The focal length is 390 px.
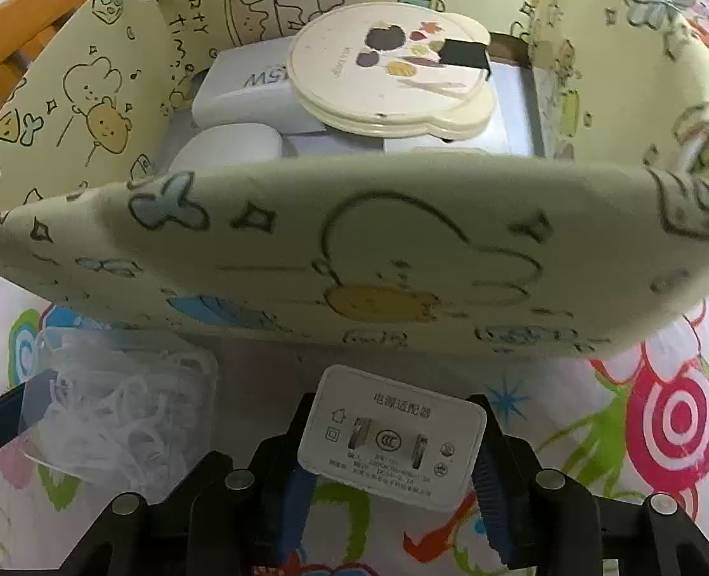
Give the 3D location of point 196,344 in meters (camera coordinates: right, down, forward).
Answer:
(-0.062, 0.021, 0.143)

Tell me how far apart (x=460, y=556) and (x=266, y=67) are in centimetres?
19.9

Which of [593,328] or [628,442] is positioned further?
[628,442]

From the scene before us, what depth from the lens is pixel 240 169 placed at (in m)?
0.042

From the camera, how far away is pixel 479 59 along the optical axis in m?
0.121

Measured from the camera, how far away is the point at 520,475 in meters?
0.074

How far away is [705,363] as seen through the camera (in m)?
0.107

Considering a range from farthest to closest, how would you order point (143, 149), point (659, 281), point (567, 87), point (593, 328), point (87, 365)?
point (143, 149) → point (87, 365) → point (567, 87) → point (593, 328) → point (659, 281)

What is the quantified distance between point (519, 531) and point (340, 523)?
7.4cm

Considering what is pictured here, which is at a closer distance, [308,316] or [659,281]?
[659,281]

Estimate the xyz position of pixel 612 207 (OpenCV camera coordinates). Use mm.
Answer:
(27, -9, 34)

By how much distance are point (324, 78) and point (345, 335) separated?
3.42 inches

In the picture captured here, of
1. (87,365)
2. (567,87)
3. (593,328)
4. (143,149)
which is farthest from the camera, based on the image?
(143,149)

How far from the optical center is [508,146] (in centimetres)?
12.4

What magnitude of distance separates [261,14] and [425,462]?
0.619 feet

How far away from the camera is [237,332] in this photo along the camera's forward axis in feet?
0.364

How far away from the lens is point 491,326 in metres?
0.075

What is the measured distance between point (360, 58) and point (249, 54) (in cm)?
6.0

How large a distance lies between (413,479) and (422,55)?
0.134 m

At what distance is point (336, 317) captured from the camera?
3.12 inches

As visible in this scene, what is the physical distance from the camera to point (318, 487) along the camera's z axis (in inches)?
4.76

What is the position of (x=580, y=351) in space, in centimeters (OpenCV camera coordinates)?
(5.9, 1.6, 8.9)

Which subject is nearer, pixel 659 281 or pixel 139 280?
pixel 659 281
